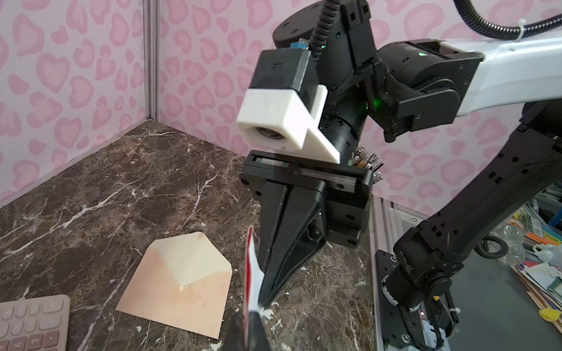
Is the point at column 179, row 112 or the point at column 514, row 293 the nearer one?

The point at column 514, row 293.

Looking at this photo, would you say the point at column 320, row 199 is nearer to the camera than the point at column 409, row 153? Answer yes or no.

Yes.

What's the distance between the point at column 320, row 199 and the point at column 275, row 72? [inches]

3.5in.

Can you tell if the point at column 275, row 72 is more than 2in away from the camera? Answer yes or no.

Yes.

Are the camera and the point at column 246, row 13 separated by more than 50in? Answer yes or no.

No.

What's the distance to the point at column 246, row 36 from the camera position? [inches]

26.8in.

